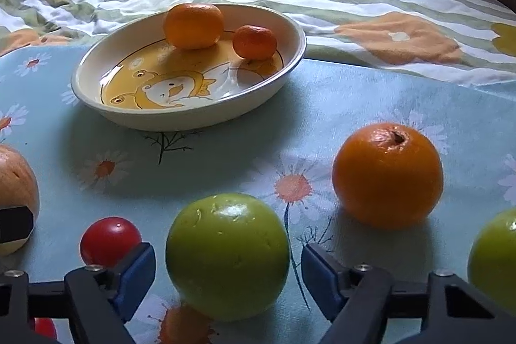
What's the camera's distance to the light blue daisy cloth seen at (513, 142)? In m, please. Roughly 0.22 meters.
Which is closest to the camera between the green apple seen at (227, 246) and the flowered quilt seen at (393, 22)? The green apple.
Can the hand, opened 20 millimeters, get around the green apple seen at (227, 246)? No.
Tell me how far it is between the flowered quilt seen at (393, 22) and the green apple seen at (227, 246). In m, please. Roughly 0.83 meters.
